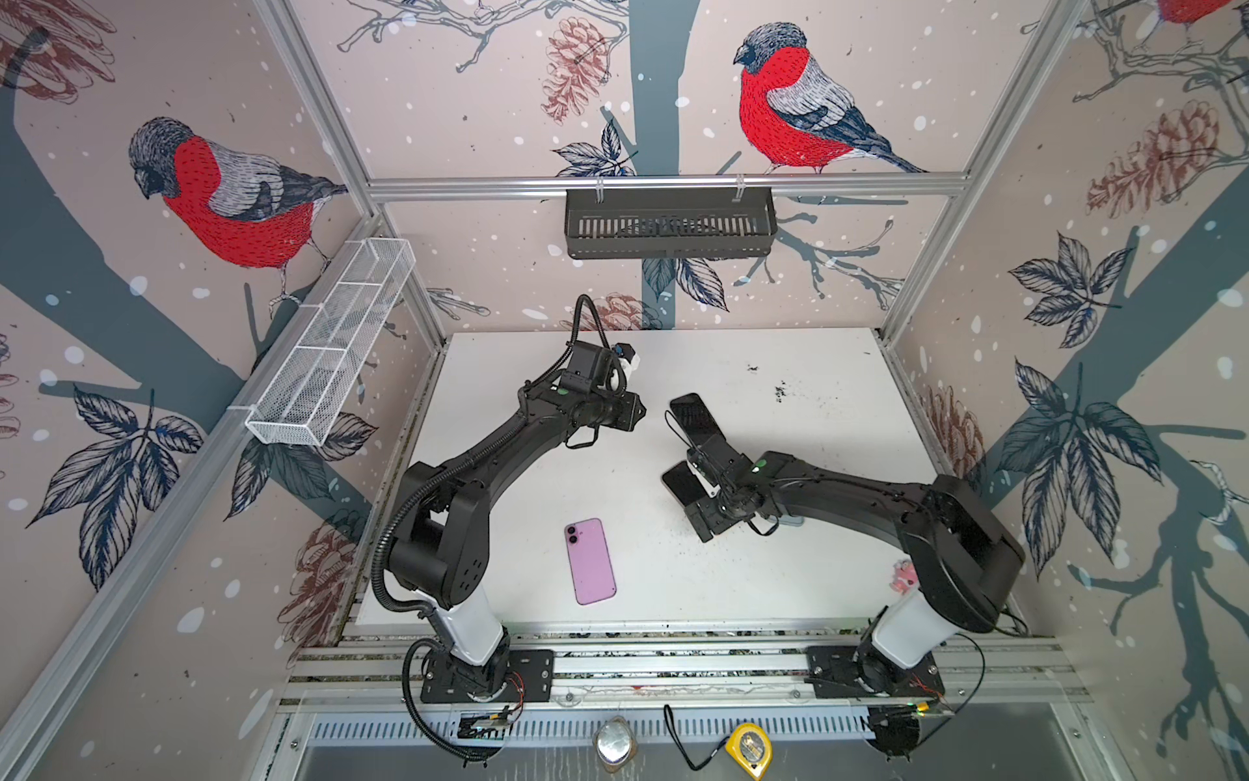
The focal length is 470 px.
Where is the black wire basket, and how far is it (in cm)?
(597, 225), 95.8 cm
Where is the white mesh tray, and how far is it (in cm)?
(296, 406), 71.1 cm
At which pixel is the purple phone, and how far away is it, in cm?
(591, 573), 85.5 cm
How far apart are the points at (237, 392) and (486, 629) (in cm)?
48.0
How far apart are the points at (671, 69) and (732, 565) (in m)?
0.89
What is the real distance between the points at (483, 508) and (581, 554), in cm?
45.2
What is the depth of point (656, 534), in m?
0.90
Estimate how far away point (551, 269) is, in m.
1.13
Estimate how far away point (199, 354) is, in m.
0.62
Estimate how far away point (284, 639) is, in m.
0.75
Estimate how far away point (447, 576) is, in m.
0.47
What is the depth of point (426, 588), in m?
0.48
